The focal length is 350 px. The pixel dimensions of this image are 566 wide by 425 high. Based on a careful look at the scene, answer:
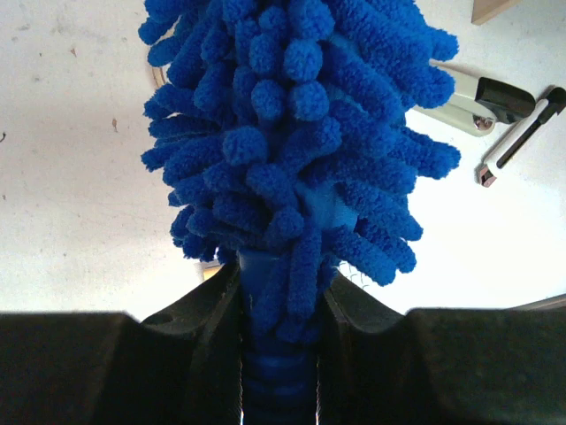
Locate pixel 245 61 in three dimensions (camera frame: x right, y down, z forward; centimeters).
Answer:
(-0.9, -3.6, 8.3)

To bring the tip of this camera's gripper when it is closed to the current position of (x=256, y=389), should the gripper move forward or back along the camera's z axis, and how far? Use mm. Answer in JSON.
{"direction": "back", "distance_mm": 47}

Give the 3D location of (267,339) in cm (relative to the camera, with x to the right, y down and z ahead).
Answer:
(-0.4, 3.6, 9.8)

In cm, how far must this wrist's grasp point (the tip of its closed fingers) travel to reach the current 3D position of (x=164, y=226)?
17.5

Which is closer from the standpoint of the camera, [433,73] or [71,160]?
[433,73]

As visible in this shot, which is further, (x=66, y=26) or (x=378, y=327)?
(x=66, y=26)

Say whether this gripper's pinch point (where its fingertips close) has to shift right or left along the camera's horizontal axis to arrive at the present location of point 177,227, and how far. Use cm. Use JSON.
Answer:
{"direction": "left", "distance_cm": 3.3}

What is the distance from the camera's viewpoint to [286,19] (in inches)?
3.06

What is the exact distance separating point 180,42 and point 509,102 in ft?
1.124

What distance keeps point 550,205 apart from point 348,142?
465 millimetres

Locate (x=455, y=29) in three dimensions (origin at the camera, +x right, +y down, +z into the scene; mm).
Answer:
(190, -202, 380)

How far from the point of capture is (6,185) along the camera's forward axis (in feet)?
0.855

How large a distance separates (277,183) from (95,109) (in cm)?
25.6

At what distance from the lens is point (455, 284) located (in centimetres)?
38.3

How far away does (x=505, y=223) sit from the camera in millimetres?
403

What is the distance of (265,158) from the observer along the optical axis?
0.084 metres

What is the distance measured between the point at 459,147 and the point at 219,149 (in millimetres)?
364

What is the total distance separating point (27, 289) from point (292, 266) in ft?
0.882

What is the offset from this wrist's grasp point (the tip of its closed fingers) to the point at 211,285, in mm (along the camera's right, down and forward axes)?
(-19, 3, -49)

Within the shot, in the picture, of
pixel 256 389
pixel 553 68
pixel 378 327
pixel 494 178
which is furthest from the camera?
pixel 553 68

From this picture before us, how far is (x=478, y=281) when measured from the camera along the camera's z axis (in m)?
0.393

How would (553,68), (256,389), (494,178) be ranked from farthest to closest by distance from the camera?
(553,68) → (494,178) → (256,389)

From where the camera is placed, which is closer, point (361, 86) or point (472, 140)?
point (361, 86)

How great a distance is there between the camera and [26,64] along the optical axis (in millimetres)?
263

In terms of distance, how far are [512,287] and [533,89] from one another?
238 mm

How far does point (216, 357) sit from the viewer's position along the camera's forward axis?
6.5 cm

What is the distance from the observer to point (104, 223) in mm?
280
